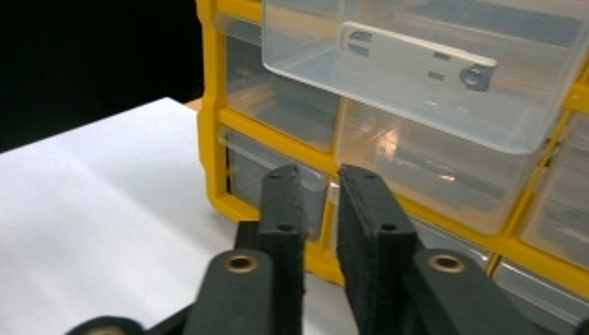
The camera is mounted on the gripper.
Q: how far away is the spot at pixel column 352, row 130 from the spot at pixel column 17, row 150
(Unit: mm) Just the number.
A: 438
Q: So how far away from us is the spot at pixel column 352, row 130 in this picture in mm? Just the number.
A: 280
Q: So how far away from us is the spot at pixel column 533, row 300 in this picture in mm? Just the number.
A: 234
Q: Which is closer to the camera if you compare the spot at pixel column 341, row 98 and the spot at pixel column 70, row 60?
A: spot at pixel column 341, row 98
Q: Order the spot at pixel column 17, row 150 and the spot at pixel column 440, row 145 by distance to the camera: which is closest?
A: spot at pixel column 440, row 145
